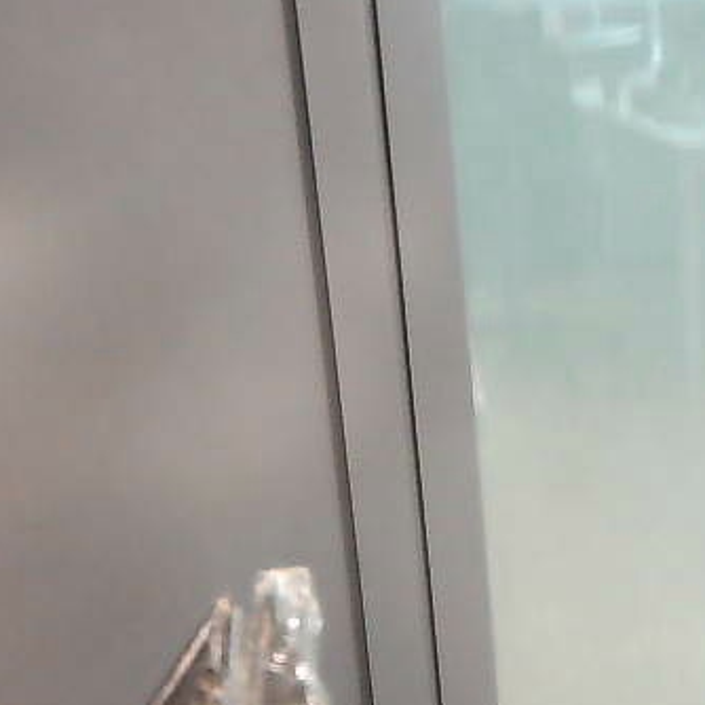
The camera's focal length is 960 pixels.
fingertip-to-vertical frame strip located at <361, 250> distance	10 inches
